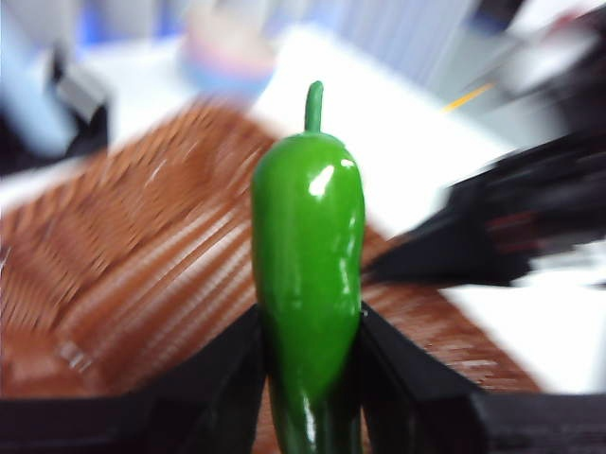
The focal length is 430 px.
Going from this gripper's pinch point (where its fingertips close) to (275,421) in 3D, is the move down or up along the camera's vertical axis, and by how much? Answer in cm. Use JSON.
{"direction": "down", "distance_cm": 2.4}

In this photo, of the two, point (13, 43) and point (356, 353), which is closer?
point (356, 353)

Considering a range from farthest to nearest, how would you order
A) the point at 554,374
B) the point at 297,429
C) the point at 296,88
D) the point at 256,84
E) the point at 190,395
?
the point at 296,88 → the point at 256,84 → the point at 554,374 → the point at 297,429 → the point at 190,395

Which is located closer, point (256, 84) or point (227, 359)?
point (227, 359)

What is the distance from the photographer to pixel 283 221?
0.095 meters

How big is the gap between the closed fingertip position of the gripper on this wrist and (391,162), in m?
0.578

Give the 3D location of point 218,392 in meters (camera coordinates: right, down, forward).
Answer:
(-0.017, 0.031, 0.080)

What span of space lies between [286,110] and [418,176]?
240mm

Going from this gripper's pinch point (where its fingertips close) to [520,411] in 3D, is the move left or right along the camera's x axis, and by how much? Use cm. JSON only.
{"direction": "right", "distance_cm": 2.7}

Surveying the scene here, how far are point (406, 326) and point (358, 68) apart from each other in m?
0.722

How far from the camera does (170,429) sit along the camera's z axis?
0.201 feet

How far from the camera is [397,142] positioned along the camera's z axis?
28.92 inches

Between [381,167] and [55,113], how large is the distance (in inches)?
17.19

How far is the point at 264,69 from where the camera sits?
0.607m

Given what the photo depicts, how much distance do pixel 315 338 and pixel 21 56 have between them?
0.368 metres

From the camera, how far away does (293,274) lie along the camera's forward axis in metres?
0.096

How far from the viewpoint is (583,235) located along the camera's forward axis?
0.211 metres

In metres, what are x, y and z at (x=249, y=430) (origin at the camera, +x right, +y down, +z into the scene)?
(-0.015, 0.050, 0.106)

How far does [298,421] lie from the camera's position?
0.341 feet

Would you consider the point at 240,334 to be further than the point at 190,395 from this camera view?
Yes

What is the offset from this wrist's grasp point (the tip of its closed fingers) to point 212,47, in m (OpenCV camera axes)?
(-0.130, -0.267, 0.442)

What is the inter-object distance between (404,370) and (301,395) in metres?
0.028

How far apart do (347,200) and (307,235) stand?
0.013 meters

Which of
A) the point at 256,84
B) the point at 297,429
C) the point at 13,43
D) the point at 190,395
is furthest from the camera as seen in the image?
the point at 256,84

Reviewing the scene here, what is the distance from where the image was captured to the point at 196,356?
0.094m

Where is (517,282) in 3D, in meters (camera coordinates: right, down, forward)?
(0.105, 0.028, 0.218)

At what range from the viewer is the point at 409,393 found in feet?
0.261
